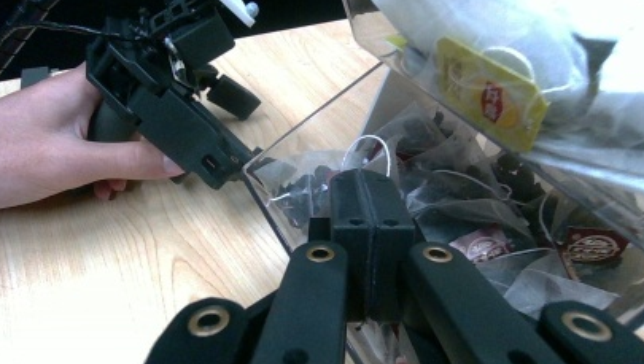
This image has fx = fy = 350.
| depth reading for the spot at pixel (x=372, y=29) | 12 centimeters |
| dark tea bags pixel | (x=465, y=201) |
